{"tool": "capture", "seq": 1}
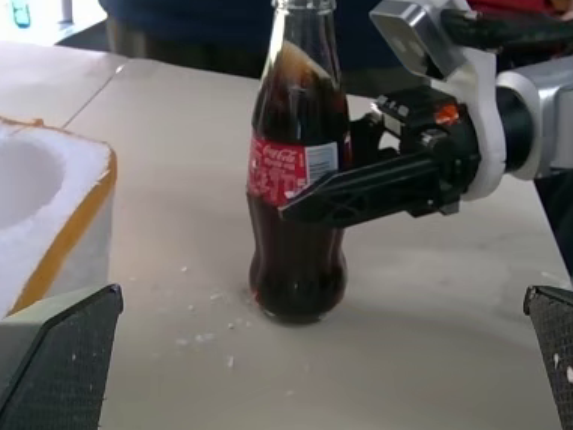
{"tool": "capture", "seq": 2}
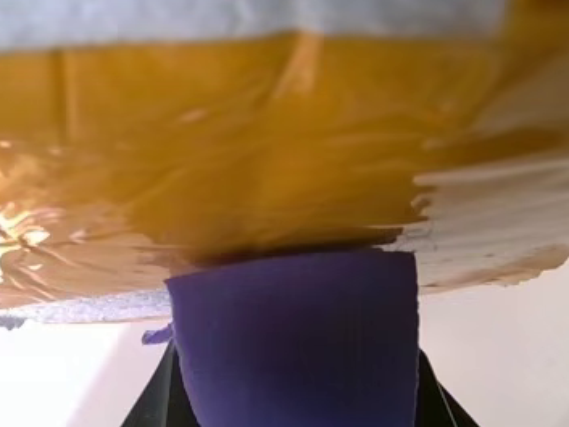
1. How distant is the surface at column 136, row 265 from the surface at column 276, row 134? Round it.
3 cm
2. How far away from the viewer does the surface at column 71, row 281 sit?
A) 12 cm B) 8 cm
B) 8 cm
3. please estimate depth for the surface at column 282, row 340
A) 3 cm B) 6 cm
B) 6 cm
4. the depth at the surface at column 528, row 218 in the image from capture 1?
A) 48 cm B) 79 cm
A) 48 cm
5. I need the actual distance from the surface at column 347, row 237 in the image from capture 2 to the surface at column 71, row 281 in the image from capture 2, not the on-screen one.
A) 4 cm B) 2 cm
A) 4 cm
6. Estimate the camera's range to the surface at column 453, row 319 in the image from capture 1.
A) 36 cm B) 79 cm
A) 36 cm
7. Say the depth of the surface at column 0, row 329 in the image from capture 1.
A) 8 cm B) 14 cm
A) 8 cm
